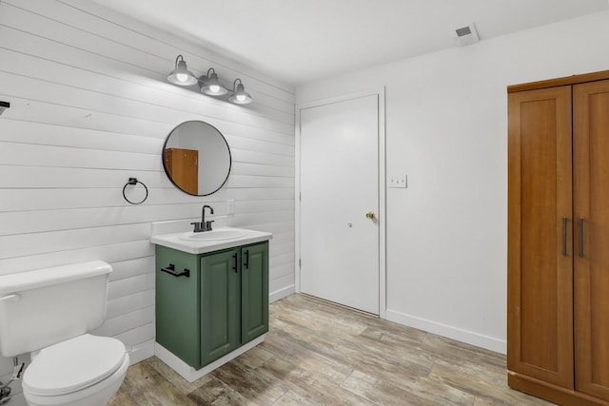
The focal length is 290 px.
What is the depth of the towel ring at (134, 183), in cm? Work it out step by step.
Edges: (134, 177), (134, 205)
Physical size: about 19.9 cm
Apparent size = 205 - 177 = 28 px
Distance = focal length * physical size / apparent size = 290 * 19.9 / 28 = 206.1 cm
